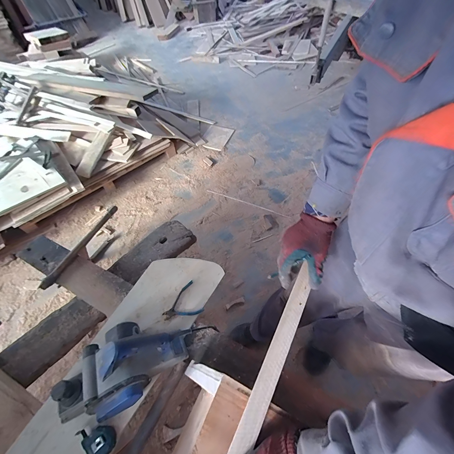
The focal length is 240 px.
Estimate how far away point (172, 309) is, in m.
0.750
